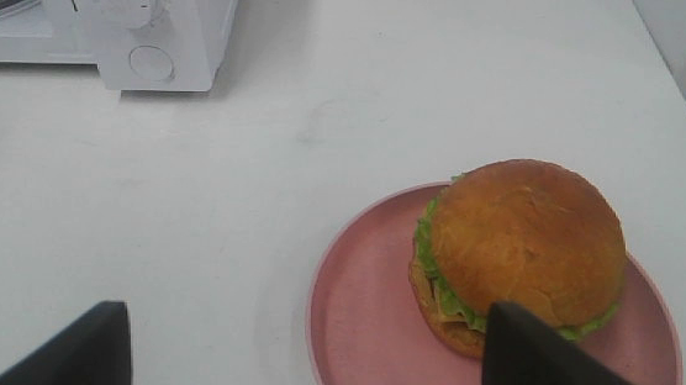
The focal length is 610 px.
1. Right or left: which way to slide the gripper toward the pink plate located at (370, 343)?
Right.
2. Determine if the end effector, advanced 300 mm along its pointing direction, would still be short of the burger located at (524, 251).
Nope.
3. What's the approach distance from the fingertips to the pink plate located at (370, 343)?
21.1 cm.
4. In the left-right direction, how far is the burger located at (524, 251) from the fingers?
Right: 11.0 cm.
